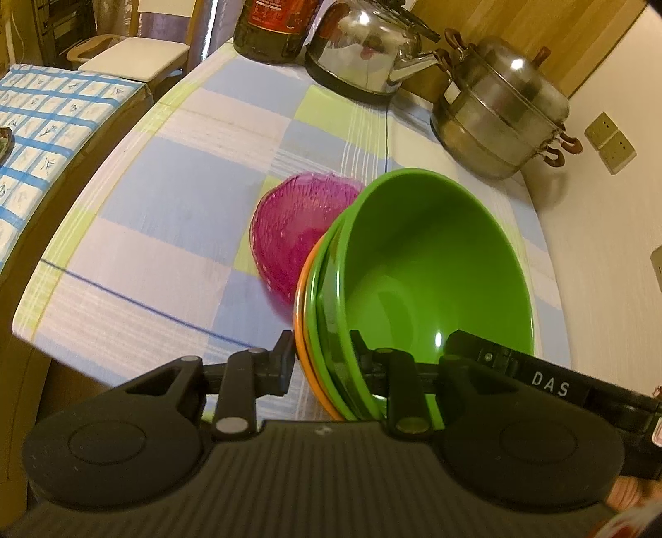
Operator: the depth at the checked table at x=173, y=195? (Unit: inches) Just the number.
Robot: 13.2
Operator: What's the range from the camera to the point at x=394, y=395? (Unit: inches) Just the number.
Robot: 2.9
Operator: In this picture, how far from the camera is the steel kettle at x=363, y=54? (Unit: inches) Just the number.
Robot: 19.9
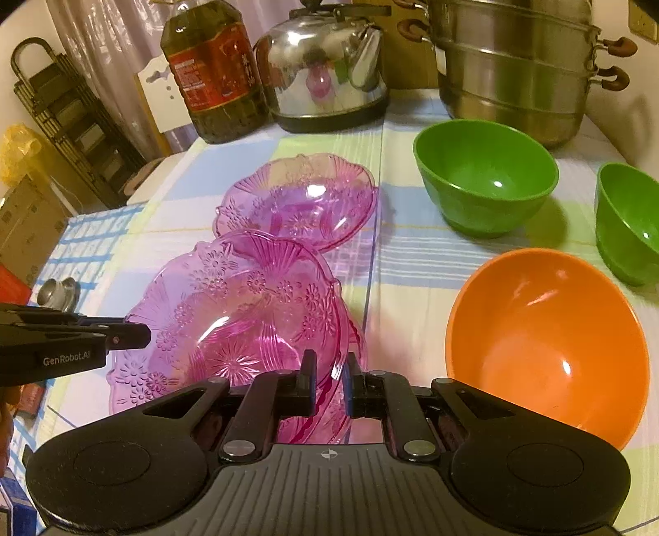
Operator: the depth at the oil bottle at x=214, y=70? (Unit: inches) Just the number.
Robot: 16.2
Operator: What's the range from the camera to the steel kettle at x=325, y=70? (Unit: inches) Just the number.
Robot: 15.6
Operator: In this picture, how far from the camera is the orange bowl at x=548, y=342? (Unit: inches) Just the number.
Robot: 7.7
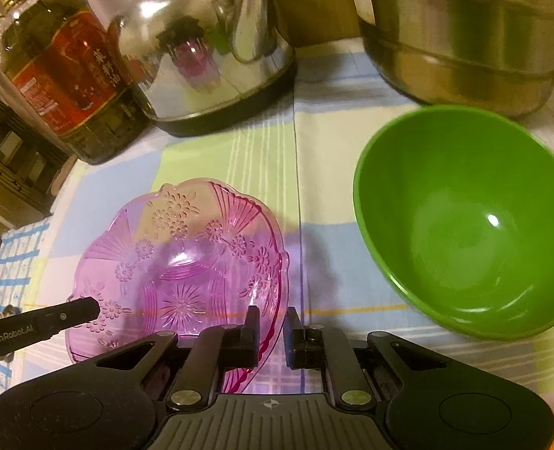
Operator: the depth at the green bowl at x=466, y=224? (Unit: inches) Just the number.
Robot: 7.2
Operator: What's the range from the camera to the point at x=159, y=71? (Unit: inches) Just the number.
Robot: 11.3
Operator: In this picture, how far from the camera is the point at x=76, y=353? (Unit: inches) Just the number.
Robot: 5.6
